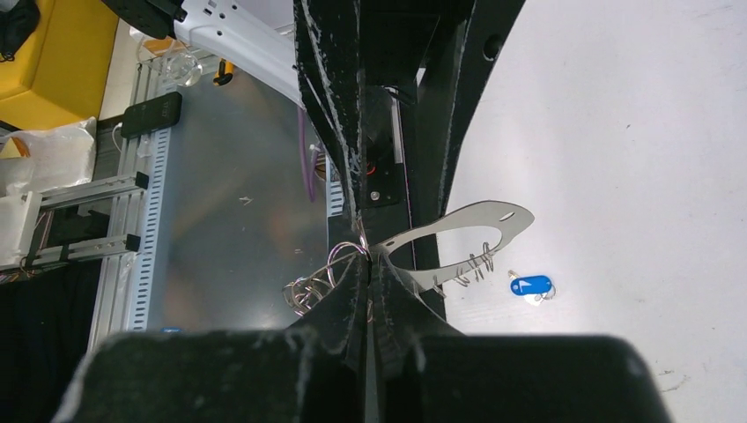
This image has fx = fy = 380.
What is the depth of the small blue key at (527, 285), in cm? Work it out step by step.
Real size ~ 4.8 cm
Opposite edges: (511, 287), (551, 283)
Apparent size = sqrt((551 - 511)**2 + (287 - 283)**2) = 40 px
Distance = focal length * real size / apparent size = 380 * 4.8 / 40 = 45.6 cm
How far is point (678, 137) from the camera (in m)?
0.48
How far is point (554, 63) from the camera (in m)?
0.56
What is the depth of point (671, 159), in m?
0.47
